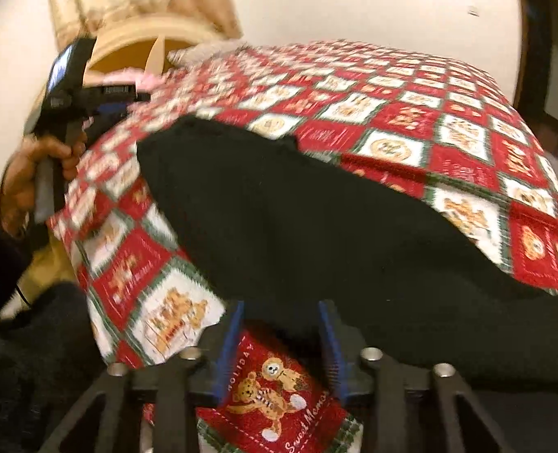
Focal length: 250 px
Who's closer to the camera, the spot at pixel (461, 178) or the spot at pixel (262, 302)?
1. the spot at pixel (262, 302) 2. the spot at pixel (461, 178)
1.

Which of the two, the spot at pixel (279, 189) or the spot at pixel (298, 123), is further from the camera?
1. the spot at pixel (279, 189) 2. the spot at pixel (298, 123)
2.

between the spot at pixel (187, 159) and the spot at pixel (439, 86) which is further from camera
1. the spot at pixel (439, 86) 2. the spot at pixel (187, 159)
1.

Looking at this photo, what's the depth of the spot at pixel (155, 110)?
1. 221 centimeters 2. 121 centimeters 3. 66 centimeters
3.

